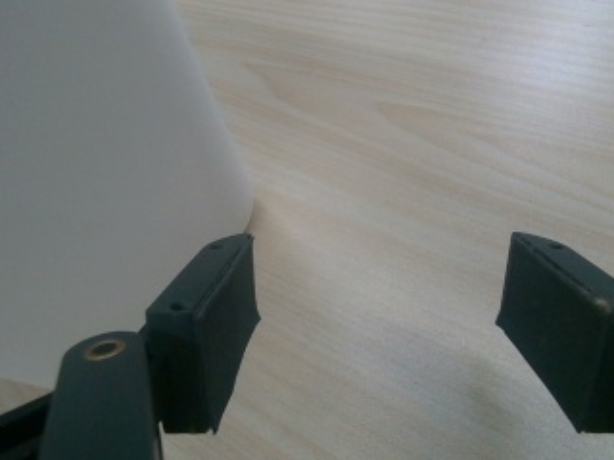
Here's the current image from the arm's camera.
(1) How far back from the lens is pixel [413, 342]?
Solution: About 5 inches from the camera.
(2) Estimate the camera's range to the bin at [58, 173].
Solution: The camera is 4 inches from the bin at [58, 173].
(3) Check if pixel [158, 380] is closer to camera than pixel [118, 255]. Write 1 for yes and 0 for no.
Solution: 1
(4) Would you say pixel [265, 261] lies more than 3 inches from where the camera is? Write 1 for yes and 0 for no.
Solution: 1
(5) distance pixel [413, 342] and the bin at [58, 173]
Solution: approx 4 inches
(6) Which has the lower depth value, pixel [505, 359] or pixel [288, 92]?
Solution: Pixel [505, 359] is in front.
(7) What distance is pixel [309, 33] from the camera at?
Solution: The camera is 10 inches from pixel [309, 33].
